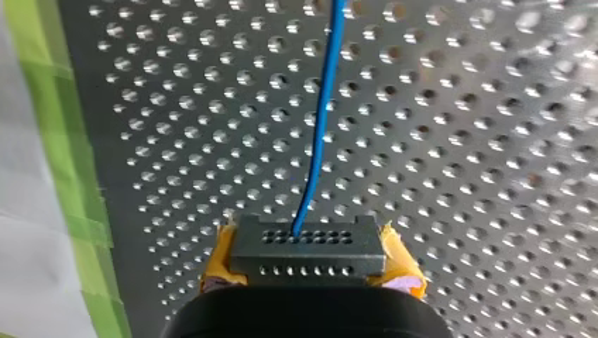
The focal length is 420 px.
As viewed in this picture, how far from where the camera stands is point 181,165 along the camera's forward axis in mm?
289

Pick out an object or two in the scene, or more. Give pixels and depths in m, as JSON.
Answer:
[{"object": "perforated desk", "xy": [494, 141], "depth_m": 0.227}]

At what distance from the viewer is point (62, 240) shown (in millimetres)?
371

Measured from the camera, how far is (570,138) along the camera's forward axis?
0.702 ft

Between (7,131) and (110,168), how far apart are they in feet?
0.300

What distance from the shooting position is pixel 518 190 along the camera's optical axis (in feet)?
0.770

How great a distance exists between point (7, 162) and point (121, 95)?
0.148 m

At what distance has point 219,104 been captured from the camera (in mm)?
258

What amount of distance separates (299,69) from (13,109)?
221 millimetres

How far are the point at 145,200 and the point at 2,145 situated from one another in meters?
0.129

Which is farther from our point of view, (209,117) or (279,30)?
(209,117)

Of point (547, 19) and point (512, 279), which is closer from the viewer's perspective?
point (547, 19)

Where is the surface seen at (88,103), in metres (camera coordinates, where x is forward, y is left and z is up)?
(0.283, 0.141, 0.051)

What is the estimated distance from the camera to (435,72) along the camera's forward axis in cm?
21.4

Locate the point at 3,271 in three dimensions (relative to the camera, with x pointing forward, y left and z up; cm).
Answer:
(43.2, 30.3, -9.2)

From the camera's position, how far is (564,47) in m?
0.194

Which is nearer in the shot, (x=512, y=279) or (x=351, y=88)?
(x=351, y=88)

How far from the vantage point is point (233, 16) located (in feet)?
0.745
